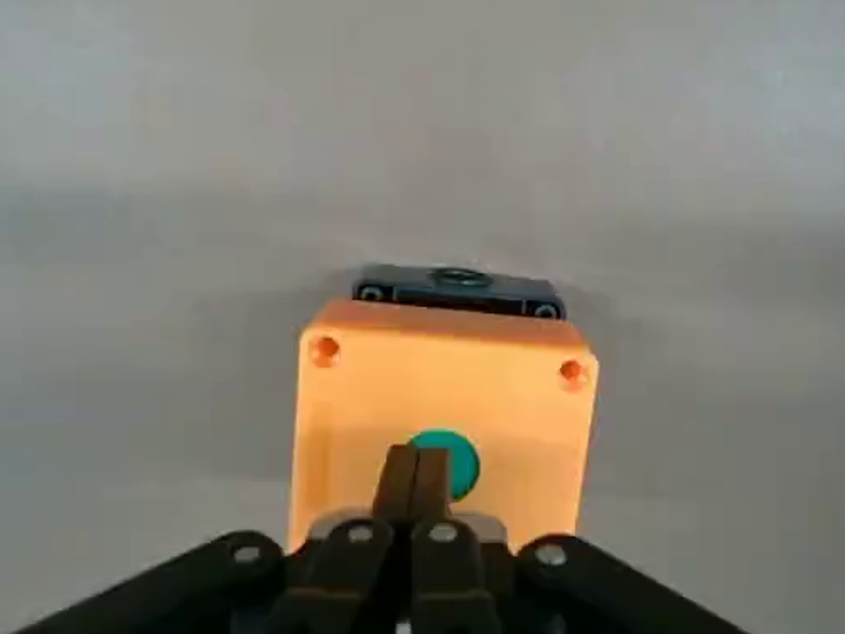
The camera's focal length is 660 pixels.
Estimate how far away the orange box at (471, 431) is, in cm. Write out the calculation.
Real size ≈ 7.6 cm
Opposite edges: (295, 422), (588, 438)
Size in pixels = √((588 - 295)² + (438 - 422)²) = 293 px
Distance = focal length · real size / size in pixels = 660 · 7.6 / 293 = 17.1 cm
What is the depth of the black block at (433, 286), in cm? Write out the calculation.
Real size ≈ 6.7 cm
Opposite edges: (359, 279), (562, 299)
Size in pixels = √((562 - 359)² + (299 - 279)²) = 204 px
Distance = focal length · real size / size in pixels = 660 · 6.7 / 204 = 21.7 cm
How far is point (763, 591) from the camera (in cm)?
26.3
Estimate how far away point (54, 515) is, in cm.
25.9
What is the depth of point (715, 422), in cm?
25.2
